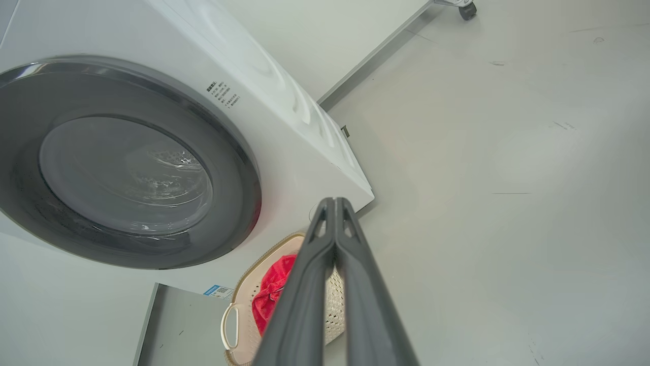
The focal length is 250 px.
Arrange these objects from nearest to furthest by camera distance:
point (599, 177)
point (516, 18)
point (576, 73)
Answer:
point (599, 177) < point (576, 73) < point (516, 18)

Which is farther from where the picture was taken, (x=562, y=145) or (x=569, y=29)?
(x=569, y=29)

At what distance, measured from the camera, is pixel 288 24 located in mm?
837

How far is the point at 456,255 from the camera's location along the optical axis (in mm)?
465

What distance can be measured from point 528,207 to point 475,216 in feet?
0.284

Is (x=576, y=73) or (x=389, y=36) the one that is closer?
(x=576, y=73)

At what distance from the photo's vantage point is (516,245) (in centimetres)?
40.7

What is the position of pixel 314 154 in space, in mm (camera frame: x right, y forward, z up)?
(-17, 484, 87)

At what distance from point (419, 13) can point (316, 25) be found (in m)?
0.358

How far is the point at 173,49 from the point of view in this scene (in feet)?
1.032

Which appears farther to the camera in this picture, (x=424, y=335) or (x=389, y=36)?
(x=389, y=36)

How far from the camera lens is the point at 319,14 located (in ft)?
2.707

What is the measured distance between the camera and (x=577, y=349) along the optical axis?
11.53 inches

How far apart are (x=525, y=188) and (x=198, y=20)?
0.595 meters

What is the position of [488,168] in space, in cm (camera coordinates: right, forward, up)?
(34.7, 51.6, 6.5)

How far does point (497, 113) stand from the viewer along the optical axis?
57.0 cm

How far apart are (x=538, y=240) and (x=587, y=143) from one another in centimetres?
19.7

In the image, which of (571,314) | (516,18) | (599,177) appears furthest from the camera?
(516,18)

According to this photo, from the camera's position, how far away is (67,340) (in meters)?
0.699

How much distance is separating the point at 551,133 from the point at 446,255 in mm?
307

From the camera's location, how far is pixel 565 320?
0.316m

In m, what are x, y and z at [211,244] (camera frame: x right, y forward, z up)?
(-0.238, 0.529, -0.096)

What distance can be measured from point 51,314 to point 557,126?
135.7 centimetres
